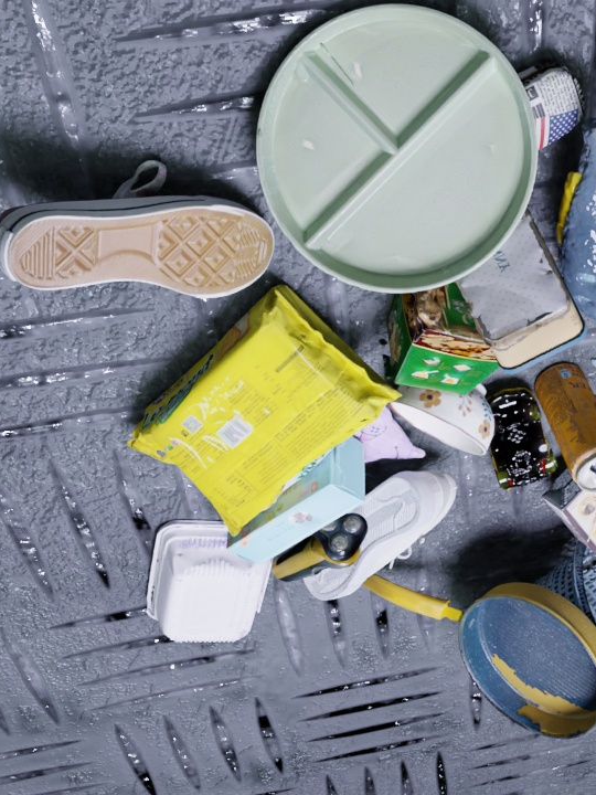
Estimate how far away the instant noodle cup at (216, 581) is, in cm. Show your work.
Edge pixels: (147, 581), (269, 581)
True size across the line of sight ≈ 14.2 cm
Apparent size = 269 - 147 = 122 px
Focal length ≈ 1010 px
Distance = focal length * true size / apparent size = 1010 * 14.2 / 122 = 117.6 cm
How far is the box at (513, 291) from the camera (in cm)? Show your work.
Edge pixels: (519, 223), (577, 339)
True size across the line of sight ≈ 11.4 cm
Apparent size = sqrt((577 - 519)^2 + (339 - 223)^2) = 130 px
Distance = focal length * true size / apparent size = 1010 * 11.4 / 130 = 88.6 cm
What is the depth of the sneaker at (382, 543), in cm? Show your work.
Edge pixels: (311, 595), (451, 476)
True size across the line of sight ≈ 21.2 cm
Apparent size = sqrt((451 - 311)^2 + (595 - 476)^2) = 184 px
Distance = focal length * true size / apparent size = 1010 * 21.2 / 184 = 116.4 cm
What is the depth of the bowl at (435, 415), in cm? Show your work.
Edge pixels: (393, 413), (493, 413)
True size across the line of sight ≈ 10.3 cm
Apparent size = 493 - 393 = 100 px
Distance = focal length * true size / apparent size = 1010 * 10.3 / 100 = 104.0 cm
